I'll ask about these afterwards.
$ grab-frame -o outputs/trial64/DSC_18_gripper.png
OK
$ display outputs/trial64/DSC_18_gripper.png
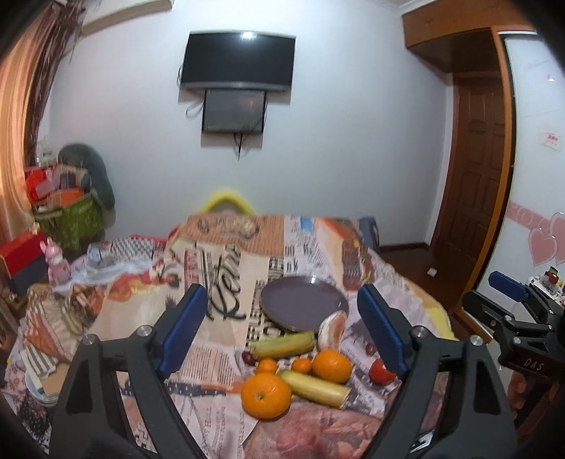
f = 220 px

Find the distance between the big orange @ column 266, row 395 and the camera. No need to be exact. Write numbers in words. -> Twenty-one centimetres
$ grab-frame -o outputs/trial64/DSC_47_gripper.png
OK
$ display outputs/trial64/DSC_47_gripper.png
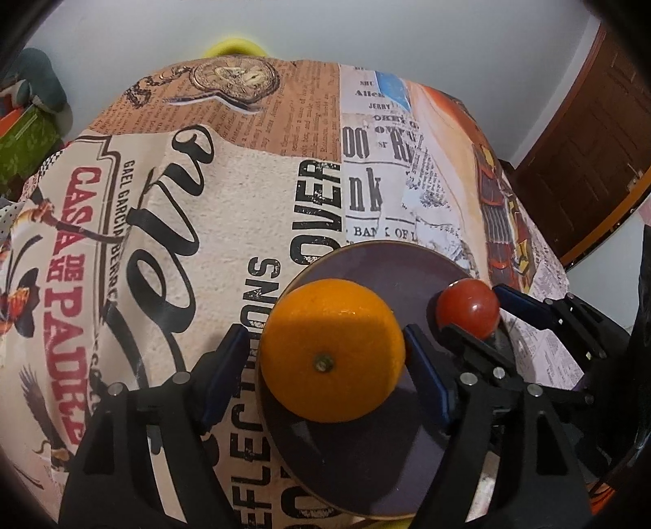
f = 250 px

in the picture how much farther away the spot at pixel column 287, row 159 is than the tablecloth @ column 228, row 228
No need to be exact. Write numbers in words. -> Five centimetres
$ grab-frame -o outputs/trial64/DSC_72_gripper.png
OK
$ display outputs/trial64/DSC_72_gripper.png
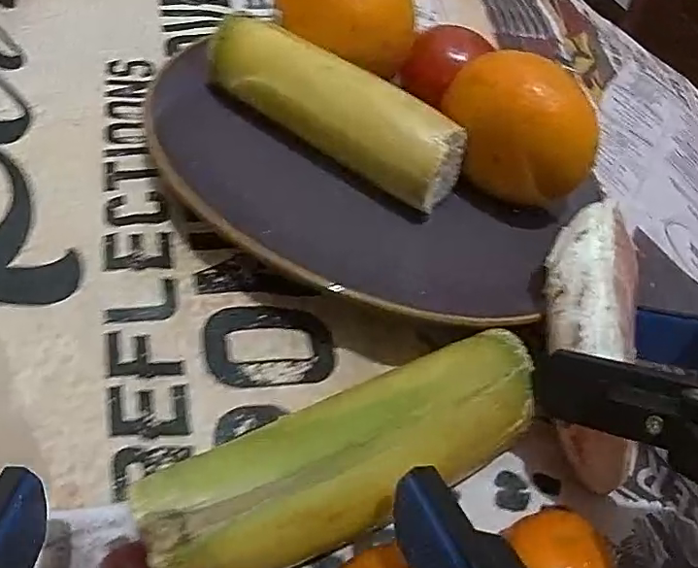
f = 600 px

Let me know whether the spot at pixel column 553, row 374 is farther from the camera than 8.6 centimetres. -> Yes
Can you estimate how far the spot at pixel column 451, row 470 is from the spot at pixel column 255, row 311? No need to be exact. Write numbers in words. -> Eight centimetres
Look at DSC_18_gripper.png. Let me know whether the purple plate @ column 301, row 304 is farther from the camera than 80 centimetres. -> No
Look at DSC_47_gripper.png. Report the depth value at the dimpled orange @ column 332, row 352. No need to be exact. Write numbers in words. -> Nine centimetres
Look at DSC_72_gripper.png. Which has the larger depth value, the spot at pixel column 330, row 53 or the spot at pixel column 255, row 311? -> The spot at pixel column 330, row 53
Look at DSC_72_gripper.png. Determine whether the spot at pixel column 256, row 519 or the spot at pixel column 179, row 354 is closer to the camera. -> The spot at pixel column 256, row 519
